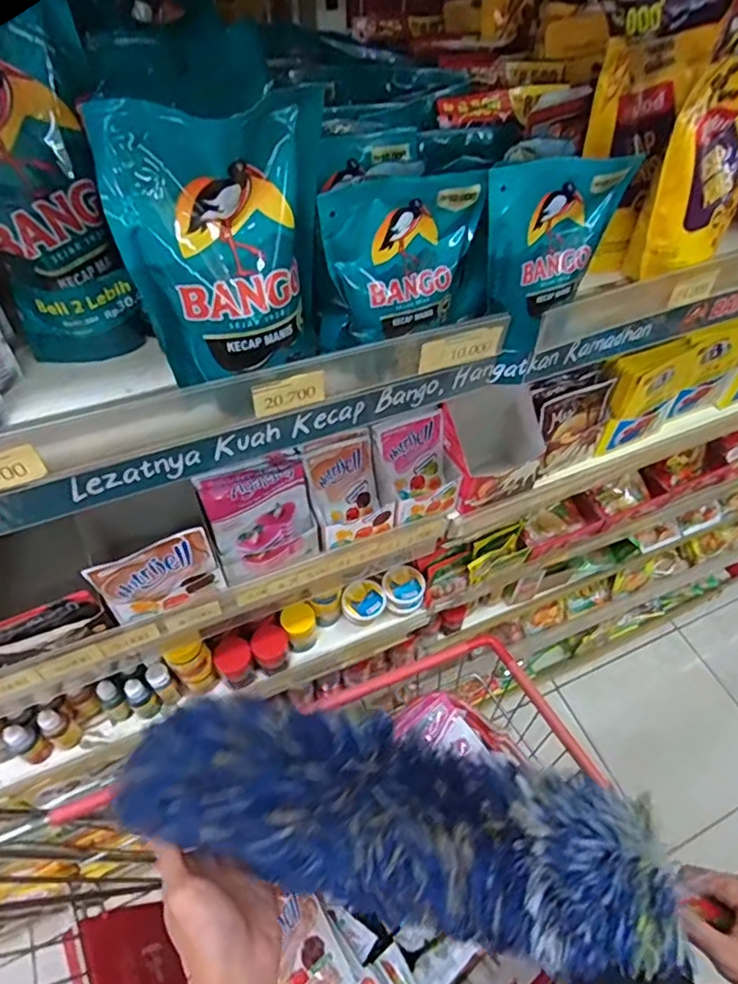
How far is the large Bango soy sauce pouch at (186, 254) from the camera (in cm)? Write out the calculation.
Endpoints: (182, 111), (182, 387)
Physical span ≈ 16.5 cm
Apparent span = 387 - 111 = 276 px
Focal length ≈ 580 px
Depth = focal length * physical span / apparent span = 580 * 16.5 / 276 = 34.7 cm
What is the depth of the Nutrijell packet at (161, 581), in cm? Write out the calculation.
Endpoints: (98, 595), (213, 550)
Physical span ≈ 11.0 cm
Apparent span = sqrt((213 - 98)^2 + (595 - 550)^2) = 123 px
Depth = focal length * physical span / apparent span = 580 * 11.0 / 123 = 51.9 cm
